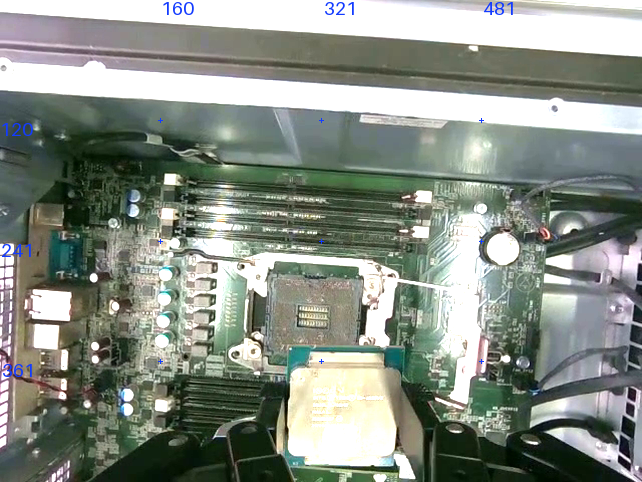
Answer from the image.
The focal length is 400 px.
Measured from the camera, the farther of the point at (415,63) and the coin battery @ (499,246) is the coin battery @ (499,246).
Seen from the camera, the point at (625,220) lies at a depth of 25 cm.
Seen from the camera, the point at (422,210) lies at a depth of 23 cm.
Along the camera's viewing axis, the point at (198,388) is 25 cm out.
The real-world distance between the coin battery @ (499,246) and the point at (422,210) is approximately 6 cm.
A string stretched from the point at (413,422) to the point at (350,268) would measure 13 cm.
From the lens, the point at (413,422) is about 12 cm away.
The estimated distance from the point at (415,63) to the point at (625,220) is 23 cm.
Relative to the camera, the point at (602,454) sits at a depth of 27 cm.
